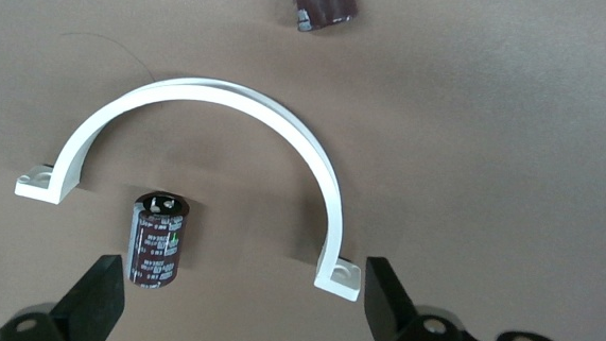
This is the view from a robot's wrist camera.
Check whether the small dark cylindrical electrolytic capacitor measures more than 6 cm from side to side. Yes or no?
Answer: no
Report the longest visible dimension of the small dark cylindrical electrolytic capacitor.
Answer: Somewhere around 5.2 cm.
